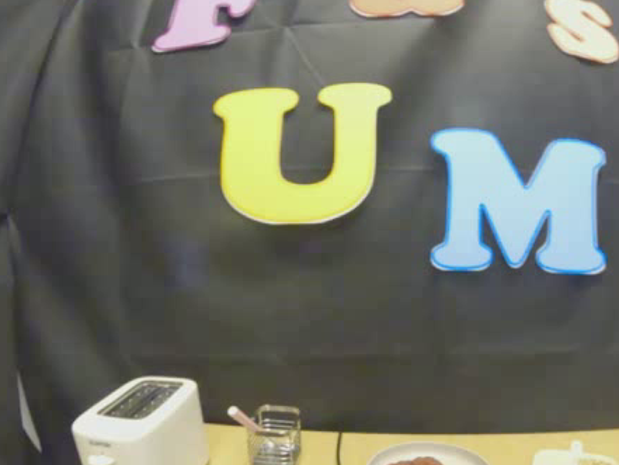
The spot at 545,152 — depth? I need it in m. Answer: 0.830 m
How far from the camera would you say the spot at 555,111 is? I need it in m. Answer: 0.832 m
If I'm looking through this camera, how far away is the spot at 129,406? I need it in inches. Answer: 23.1 in
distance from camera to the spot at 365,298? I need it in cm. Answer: 87.1 cm
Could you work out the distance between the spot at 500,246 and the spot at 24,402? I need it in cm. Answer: 122.0 cm
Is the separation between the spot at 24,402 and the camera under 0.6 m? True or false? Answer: False
